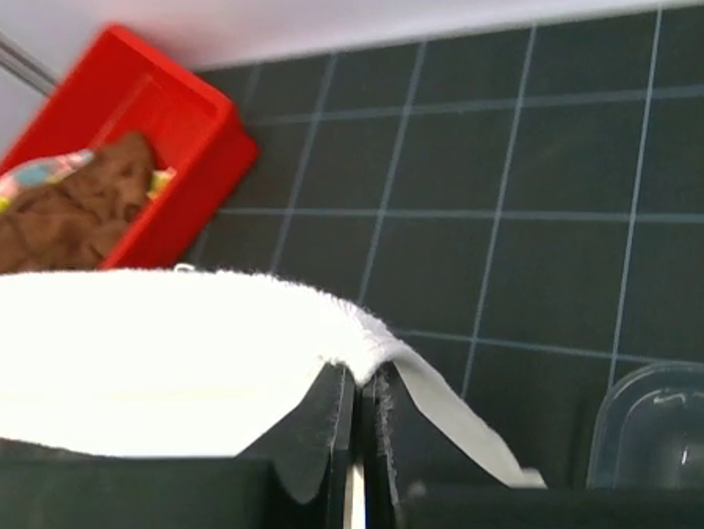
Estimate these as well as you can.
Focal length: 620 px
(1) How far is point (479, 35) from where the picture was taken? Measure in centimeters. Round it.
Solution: 59 cm
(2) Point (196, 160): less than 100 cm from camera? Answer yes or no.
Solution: yes
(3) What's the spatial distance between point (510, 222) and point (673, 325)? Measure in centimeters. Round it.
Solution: 15 cm
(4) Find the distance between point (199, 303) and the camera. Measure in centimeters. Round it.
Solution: 18 cm
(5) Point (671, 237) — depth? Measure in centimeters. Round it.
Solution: 43 cm
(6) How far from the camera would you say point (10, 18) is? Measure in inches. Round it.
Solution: 31 in
